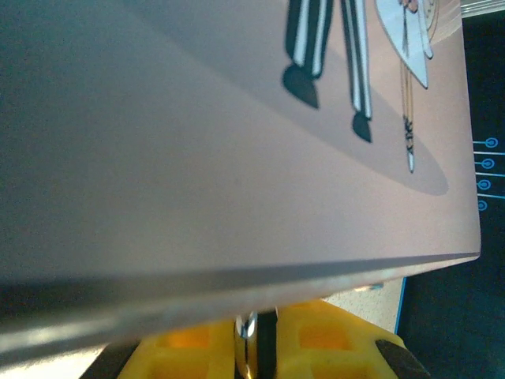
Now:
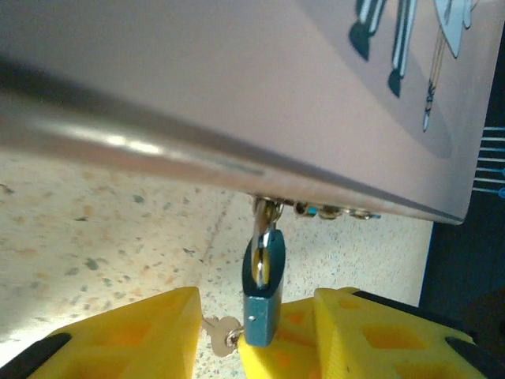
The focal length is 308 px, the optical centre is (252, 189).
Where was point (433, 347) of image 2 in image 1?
on the gripper
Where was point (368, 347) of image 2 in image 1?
on the gripper
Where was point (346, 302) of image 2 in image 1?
on the gripper
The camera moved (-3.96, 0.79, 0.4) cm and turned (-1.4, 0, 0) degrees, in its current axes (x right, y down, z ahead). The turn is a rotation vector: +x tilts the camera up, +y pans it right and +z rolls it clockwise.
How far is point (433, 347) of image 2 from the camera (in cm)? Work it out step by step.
In image 1: it moves with the camera, so can't triangulate
Depth: about 5.8 cm
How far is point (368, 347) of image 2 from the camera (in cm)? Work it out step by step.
In image 1: it moves with the camera, so can't triangulate
Depth: about 5.9 cm
